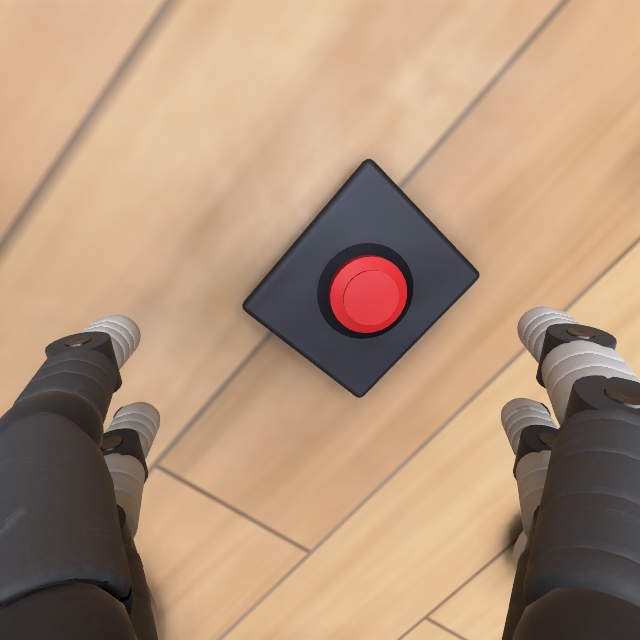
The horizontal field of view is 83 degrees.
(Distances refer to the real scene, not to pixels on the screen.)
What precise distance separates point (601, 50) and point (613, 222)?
0.293 ft

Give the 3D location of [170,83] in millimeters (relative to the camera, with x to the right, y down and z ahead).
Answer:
(-68, -108, 165)

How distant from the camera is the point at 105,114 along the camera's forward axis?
166 mm

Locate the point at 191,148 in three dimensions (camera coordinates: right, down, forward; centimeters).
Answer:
(-6.2, -8.3, 17.4)

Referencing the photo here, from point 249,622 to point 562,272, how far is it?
336 mm

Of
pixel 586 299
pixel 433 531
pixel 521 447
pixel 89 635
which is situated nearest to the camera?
pixel 89 635

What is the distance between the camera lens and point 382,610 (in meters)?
0.292

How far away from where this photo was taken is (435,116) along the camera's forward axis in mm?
182

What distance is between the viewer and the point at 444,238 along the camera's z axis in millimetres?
189

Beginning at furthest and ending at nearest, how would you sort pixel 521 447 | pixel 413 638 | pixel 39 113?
pixel 413 638 > pixel 39 113 > pixel 521 447

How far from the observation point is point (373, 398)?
0.753ft

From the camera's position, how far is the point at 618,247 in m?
0.217

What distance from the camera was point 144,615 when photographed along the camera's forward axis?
0.074 meters

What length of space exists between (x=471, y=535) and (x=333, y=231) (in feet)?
0.840

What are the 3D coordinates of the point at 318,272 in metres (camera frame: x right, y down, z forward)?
(-0.001, -0.025, 0.186)

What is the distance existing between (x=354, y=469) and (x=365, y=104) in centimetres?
21.8

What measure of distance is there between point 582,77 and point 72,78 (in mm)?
246

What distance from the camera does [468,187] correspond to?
19.5cm

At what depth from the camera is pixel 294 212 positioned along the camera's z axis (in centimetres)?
18.9

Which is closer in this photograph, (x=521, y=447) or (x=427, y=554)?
(x=521, y=447)

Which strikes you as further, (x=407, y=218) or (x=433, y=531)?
(x=433, y=531)

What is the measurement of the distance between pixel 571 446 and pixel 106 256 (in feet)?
0.668
